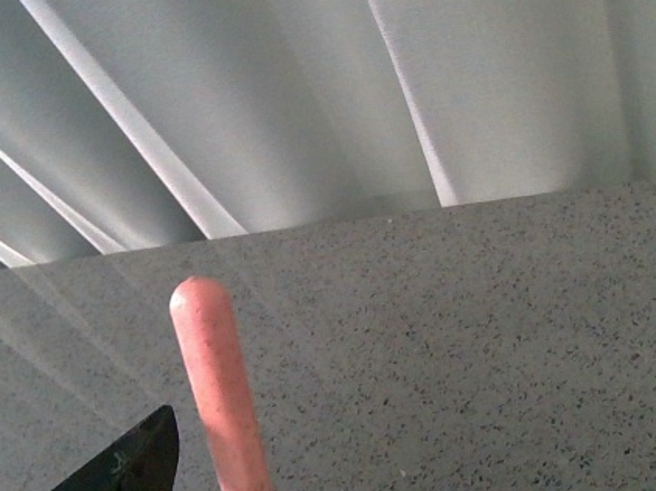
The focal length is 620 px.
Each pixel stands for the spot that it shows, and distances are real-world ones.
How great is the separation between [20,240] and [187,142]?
0.27 meters

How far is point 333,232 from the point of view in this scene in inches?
17.51

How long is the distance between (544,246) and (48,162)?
362mm

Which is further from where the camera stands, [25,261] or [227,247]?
[25,261]

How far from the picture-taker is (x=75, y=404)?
1.440 feet

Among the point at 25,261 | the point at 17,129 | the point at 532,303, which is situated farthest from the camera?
the point at 25,261

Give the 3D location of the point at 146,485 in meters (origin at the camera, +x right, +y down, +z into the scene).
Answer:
(-0.025, 0.034, 0.086)

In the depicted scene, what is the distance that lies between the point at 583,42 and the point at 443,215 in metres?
0.14

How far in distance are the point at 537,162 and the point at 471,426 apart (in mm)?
167

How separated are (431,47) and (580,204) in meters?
0.13

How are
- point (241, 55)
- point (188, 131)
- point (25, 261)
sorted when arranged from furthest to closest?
point (25, 261) → point (188, 131) → point (241, 55)

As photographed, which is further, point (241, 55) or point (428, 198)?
point (428, 198)

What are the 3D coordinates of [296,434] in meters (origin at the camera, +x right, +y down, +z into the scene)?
(-0.017, 0.103, 0.333)

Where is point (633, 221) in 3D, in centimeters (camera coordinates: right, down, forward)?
(16.9, -1.3, 33.3)

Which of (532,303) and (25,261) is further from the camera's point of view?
(25,261)

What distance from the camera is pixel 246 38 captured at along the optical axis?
37.6 cm

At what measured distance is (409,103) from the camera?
0.36m

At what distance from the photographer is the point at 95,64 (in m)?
0.38

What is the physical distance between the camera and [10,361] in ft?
1.69

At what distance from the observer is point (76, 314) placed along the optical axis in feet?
1.70

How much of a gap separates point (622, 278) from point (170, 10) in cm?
28.7

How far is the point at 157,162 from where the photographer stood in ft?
1.45

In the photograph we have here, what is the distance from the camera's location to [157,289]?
49.1cm
